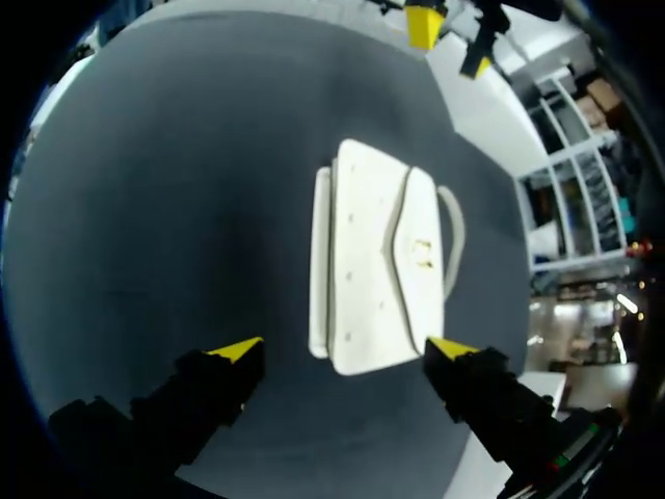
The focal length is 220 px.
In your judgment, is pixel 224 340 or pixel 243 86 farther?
pixel 243 86

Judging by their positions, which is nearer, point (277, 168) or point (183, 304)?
point (183, 304)

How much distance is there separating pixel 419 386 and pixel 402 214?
0.734ft

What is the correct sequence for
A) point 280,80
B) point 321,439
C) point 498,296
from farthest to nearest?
point 498,296 → point 280,80 → point 321,439

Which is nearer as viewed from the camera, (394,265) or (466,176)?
(394,265)

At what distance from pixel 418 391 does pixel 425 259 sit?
7.30 inches

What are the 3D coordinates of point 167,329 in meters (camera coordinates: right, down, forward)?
(-0.161, 0.064, 0.148)

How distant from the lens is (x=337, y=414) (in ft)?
0.657

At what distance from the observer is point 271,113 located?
21.9 centimetres

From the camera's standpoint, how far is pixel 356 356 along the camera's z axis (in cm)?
15.7

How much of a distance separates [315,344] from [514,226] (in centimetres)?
55.4

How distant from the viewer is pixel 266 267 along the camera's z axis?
0.197 metres

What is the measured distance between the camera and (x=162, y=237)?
6.19 inches

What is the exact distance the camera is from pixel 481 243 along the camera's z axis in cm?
34.7

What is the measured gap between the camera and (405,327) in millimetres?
181

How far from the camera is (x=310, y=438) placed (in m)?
0.183

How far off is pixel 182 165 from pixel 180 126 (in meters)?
0.062

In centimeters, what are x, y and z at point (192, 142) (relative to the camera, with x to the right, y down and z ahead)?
(-16.6, -12.8, 17.7)

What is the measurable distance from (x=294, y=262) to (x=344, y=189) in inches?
3.30

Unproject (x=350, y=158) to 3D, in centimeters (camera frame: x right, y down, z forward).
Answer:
(0.7, -8.9, 18.1)

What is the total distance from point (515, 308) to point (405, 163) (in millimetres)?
415

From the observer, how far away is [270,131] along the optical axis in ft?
0.709

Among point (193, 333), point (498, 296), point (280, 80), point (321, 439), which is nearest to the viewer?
point (193, 333)
